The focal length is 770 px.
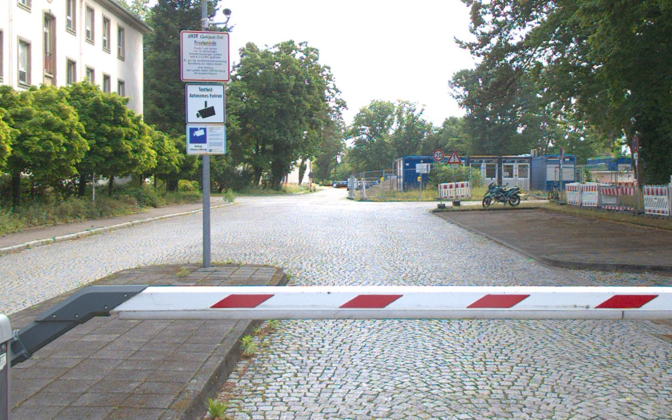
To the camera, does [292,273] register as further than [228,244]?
No

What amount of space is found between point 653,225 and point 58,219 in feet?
64.6

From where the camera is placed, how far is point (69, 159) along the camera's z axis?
26038mm

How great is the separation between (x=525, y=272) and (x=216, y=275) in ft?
19.3

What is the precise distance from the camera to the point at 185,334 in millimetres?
7000

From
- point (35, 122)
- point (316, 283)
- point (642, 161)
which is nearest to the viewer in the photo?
point (316, 283)

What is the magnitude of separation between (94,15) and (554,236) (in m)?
33.5

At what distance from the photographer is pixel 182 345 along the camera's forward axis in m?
6.59

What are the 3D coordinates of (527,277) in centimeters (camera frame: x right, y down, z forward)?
(333, 111, 1326)

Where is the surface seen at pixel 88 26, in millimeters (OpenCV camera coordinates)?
(-14526, -10261, 45042)

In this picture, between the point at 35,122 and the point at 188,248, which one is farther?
the point at 35,122

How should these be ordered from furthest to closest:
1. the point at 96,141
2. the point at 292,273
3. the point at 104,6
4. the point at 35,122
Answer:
the point at 104,6
the point at 96,141
the point at 35,122
the point at 292,273

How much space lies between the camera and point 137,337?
6.76 meters

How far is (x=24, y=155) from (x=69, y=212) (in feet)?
12.5

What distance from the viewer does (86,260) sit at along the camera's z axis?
1524 centimetres

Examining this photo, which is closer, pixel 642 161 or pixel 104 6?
pixel 642 161

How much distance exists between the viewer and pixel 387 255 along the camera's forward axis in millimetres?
16409

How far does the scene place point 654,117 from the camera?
115ft

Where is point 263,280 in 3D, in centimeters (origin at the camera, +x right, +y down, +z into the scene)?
(-98, 92, 1052)

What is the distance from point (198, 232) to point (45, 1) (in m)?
21.3

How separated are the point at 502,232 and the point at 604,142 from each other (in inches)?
687

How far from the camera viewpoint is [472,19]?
1560 inches

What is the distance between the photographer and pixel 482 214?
35.4 metres
